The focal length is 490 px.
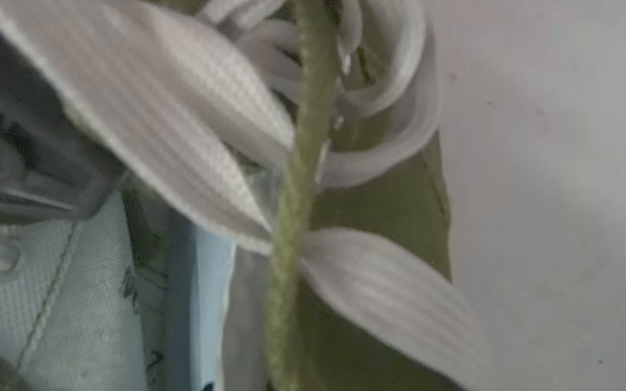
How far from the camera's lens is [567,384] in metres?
0.156

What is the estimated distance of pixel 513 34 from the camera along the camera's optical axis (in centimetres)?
17.5

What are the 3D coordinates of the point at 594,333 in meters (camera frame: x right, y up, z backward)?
(0.072, -0.032, -0.158)

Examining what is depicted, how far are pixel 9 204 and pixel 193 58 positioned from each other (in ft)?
0.113

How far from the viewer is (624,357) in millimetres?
156

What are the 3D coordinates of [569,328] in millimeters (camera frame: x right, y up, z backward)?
(66, -32, -158)

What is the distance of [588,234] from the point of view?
0.162 m

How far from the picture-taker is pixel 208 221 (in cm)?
6.8

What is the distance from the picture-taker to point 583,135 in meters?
0.167

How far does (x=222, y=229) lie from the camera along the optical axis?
7.0 cm

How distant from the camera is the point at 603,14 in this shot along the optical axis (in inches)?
6.84

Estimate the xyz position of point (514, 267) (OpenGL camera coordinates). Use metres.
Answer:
(0.055, -0.018, -0.162)

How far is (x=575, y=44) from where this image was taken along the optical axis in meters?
0.173

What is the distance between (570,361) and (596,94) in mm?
73
